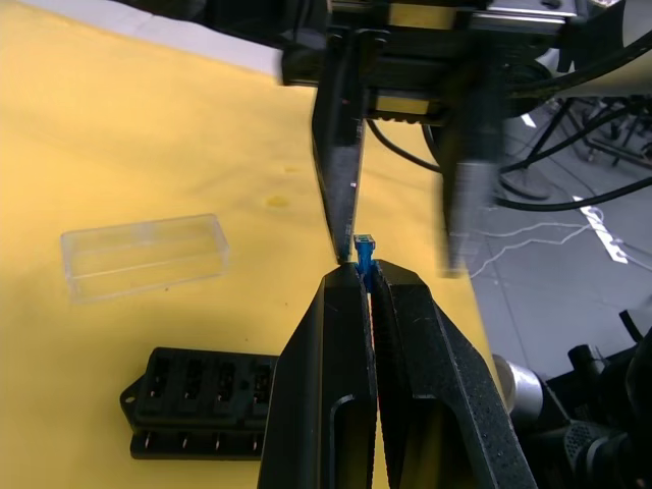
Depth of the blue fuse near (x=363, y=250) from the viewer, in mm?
102 mm.
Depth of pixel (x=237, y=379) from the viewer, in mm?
191 mm.
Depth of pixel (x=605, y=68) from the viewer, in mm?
130 mm.
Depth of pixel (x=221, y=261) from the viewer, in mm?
268 mm.
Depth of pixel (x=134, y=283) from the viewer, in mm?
238 mm.
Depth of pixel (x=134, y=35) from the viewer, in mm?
500 mm.
